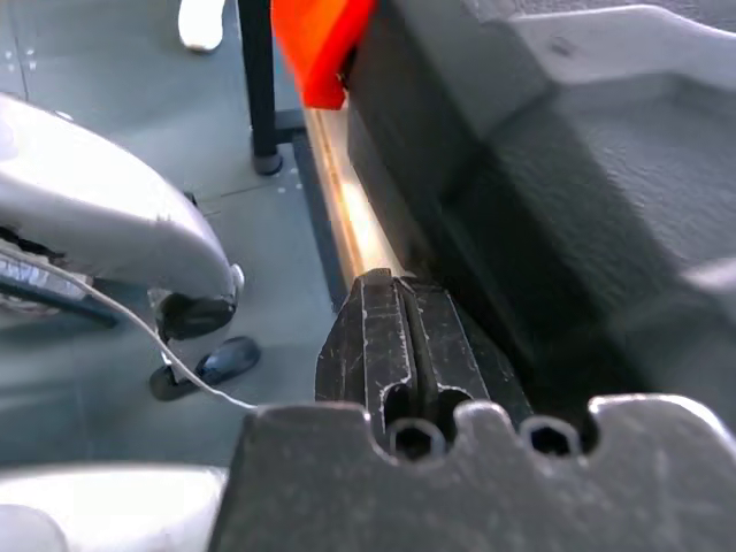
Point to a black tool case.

[552, 230]

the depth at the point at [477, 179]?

Measured from the camera, the point at [477, 179] is 9.5 cm away.

